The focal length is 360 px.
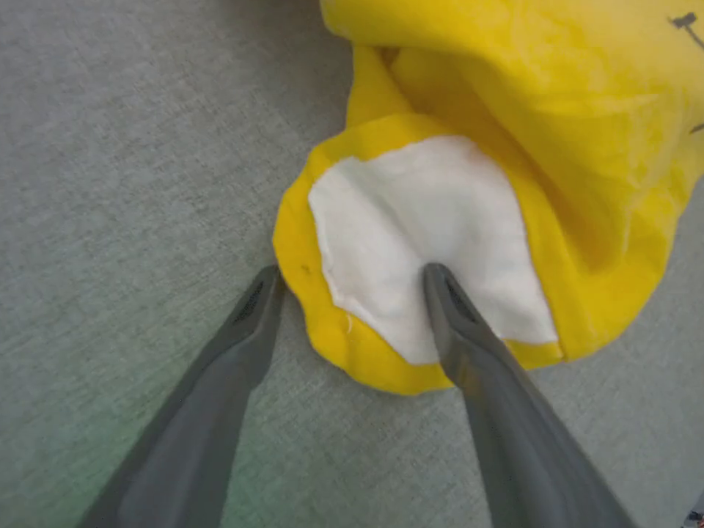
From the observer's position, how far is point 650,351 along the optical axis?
0.118 m

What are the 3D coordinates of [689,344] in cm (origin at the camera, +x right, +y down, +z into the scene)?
(11.6, 2.8, 12.2)

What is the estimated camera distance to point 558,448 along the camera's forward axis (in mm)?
57

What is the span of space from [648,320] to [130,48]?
0.175 m

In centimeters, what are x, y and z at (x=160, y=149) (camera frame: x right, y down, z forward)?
(-4.8, -2.9, 8.7)

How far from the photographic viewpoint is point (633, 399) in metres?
0.114

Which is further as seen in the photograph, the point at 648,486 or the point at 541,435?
the point at 648,486

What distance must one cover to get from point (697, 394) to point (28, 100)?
21.9 cm

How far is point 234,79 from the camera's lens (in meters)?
0.094

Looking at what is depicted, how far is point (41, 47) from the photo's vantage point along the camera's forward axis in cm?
8.2

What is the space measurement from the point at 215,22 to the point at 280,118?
0.102 ft

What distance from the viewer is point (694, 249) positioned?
0.126 m

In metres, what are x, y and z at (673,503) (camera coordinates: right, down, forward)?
(0.106, 0.079, 0.116)

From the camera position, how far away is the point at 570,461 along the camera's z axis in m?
0.056

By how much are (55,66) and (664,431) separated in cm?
20.7

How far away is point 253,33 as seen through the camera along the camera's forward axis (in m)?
0.097

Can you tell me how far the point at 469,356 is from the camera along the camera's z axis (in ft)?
0.247

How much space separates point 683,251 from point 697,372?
0.042 metres

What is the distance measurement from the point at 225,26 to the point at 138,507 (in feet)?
0.360
